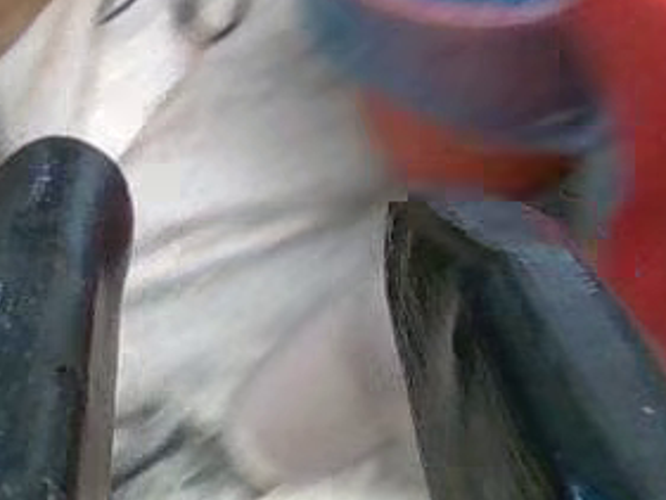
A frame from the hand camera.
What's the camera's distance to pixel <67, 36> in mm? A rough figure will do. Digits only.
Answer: 923
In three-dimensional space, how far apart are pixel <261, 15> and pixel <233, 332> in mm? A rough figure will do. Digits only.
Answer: 331
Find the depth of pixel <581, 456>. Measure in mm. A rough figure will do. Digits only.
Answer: 64
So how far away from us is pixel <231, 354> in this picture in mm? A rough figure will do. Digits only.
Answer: 748
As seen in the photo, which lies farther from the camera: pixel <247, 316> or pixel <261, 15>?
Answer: pixel <261, 15>
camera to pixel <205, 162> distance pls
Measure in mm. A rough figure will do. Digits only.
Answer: 838
